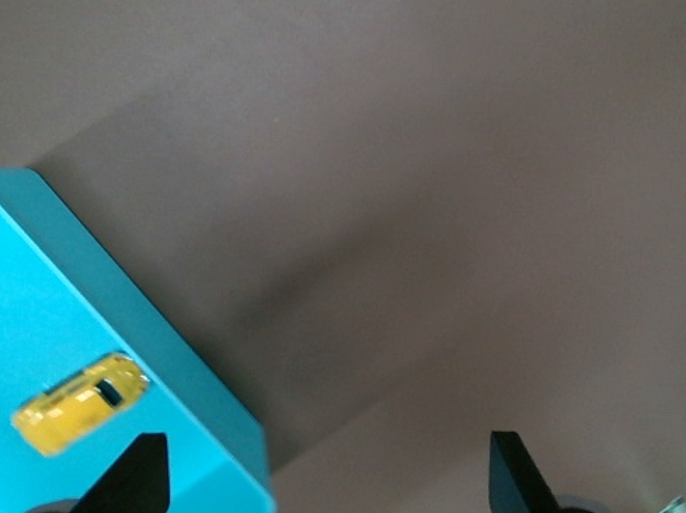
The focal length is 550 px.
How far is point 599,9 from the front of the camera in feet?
1.44

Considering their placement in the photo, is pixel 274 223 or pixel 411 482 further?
pixel 411 482

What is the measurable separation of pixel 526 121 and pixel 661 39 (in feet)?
0.46

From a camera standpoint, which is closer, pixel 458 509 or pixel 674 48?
pixel 674 48

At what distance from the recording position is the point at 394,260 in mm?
475

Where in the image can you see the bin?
[199,433]

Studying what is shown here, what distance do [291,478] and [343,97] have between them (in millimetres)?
352

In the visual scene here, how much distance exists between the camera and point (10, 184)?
35.0cm

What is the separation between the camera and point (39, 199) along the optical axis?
38.3 centimetres

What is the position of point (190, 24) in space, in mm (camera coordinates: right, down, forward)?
(-115, -175, 405)

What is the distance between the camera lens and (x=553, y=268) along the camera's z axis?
496 millimetres

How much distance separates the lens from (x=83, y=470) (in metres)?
0.49

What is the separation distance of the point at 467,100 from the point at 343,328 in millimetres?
224

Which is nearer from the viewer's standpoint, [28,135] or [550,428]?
[28,135]

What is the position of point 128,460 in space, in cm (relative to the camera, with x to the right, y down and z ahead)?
(-5.2, 5.0, 13.6)

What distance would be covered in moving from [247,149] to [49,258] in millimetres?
168

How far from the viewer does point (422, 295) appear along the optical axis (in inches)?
19.19

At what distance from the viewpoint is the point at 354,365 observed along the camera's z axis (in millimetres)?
498
